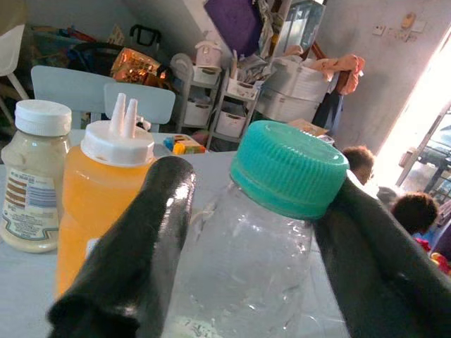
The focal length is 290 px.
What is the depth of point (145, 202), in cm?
7.0
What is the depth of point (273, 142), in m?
0.073
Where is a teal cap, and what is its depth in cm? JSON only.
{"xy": [289, 170], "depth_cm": 7.0}
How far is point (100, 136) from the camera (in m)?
0.152
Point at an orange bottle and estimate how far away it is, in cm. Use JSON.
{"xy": [106, 169], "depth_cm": 15.8}
